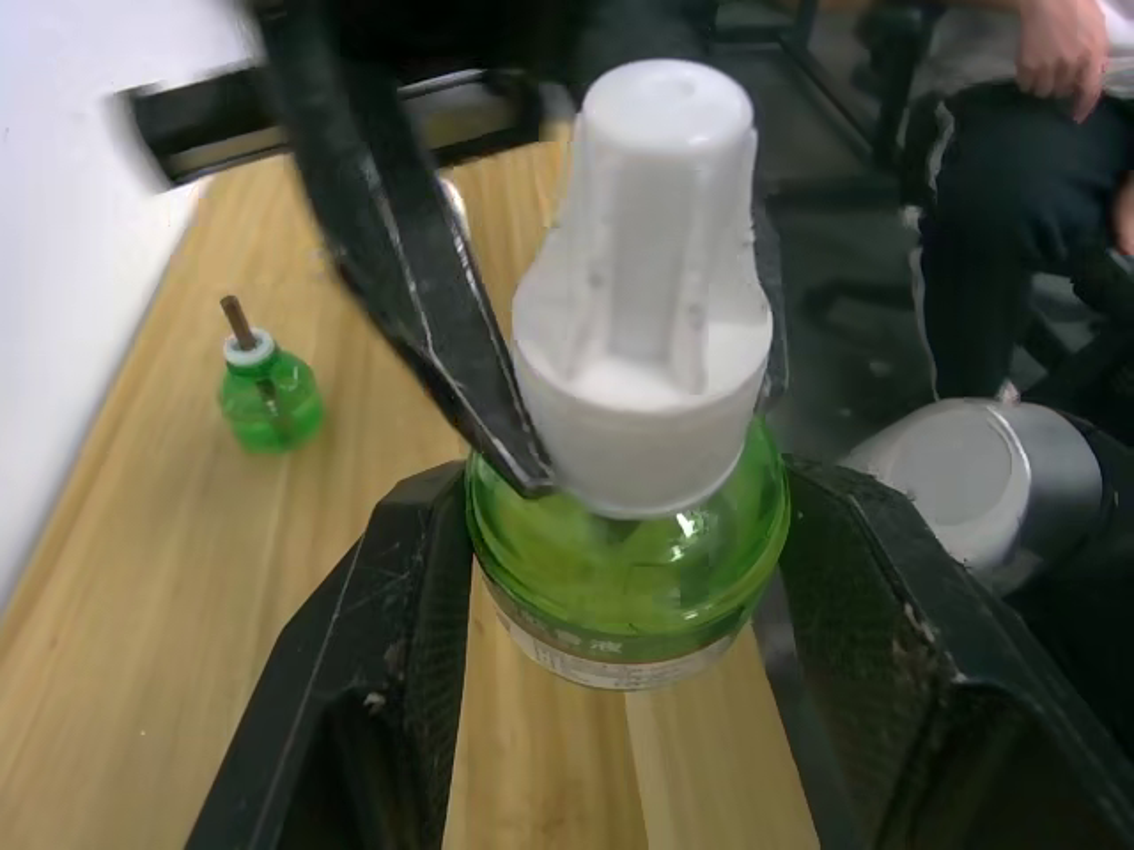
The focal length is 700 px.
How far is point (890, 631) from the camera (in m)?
0.06
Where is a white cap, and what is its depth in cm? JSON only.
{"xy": [640, 309], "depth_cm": 5.8}
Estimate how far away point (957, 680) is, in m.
0.06
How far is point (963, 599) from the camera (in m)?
0.06
